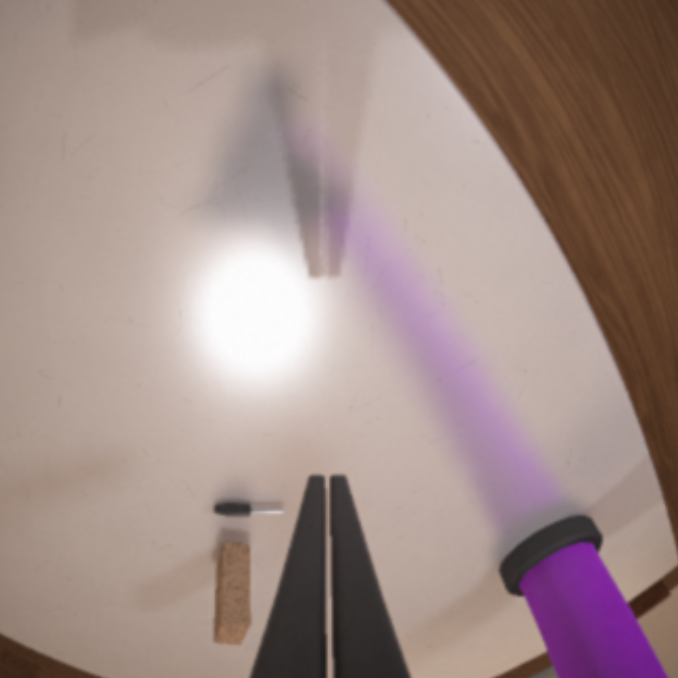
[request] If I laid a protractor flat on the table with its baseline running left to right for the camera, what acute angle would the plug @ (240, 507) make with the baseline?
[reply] 7 deg
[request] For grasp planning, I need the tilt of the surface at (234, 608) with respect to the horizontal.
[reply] 90 deg
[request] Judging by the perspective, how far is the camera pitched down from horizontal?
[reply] 59 deg
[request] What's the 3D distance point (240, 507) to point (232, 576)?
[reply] 5 cm
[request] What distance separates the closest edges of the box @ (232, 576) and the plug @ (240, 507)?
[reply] 3 cm
